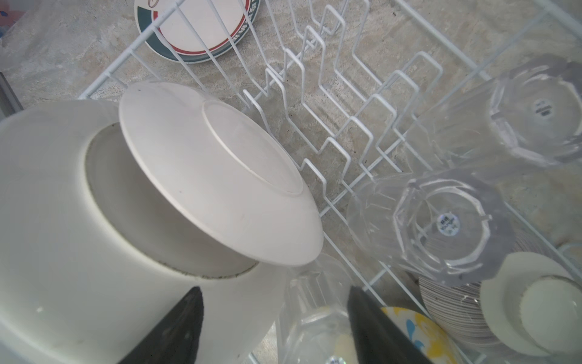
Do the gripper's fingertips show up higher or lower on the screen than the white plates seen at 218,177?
lower
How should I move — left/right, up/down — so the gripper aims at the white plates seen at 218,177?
left by 2.9 cm / up by 4.1 cm
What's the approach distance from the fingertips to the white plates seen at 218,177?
roughly 3.7 cm
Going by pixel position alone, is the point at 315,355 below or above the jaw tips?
below
